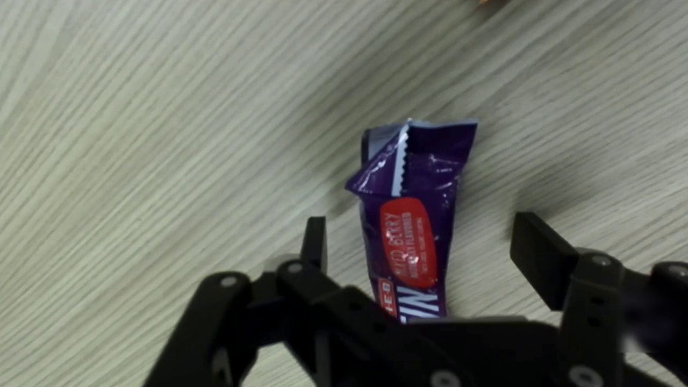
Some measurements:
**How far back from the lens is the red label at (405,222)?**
about 5.9 inches

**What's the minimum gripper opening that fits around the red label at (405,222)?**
about 0.8 inches

